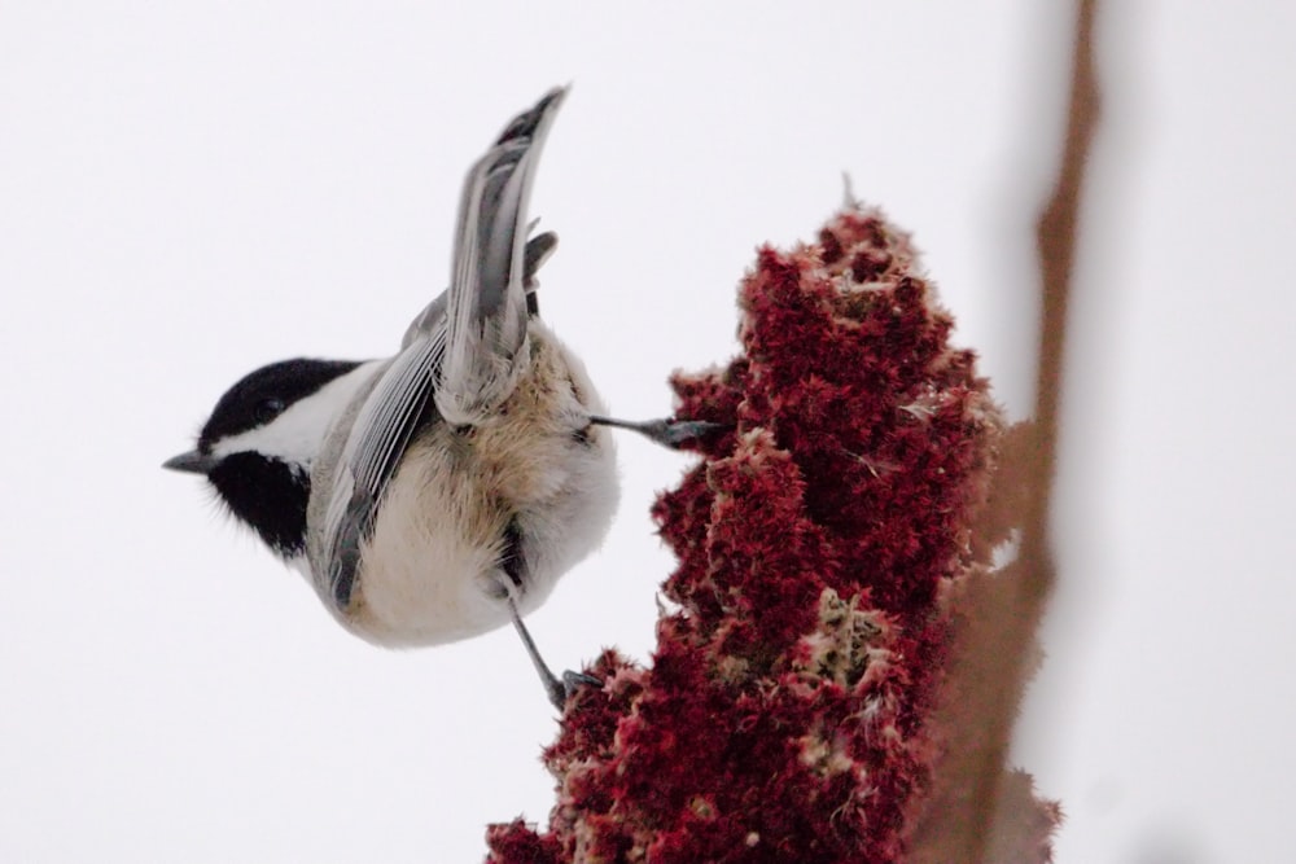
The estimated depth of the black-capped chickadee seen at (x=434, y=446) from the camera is 28.2 cm.
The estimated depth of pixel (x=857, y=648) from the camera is 20.4 cm.
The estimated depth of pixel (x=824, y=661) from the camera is 20.4 cm.
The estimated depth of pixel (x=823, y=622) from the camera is 20.5 cm.
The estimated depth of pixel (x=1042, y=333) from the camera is 13.8 cm.
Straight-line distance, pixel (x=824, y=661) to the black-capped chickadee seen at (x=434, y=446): 9.5 cm.
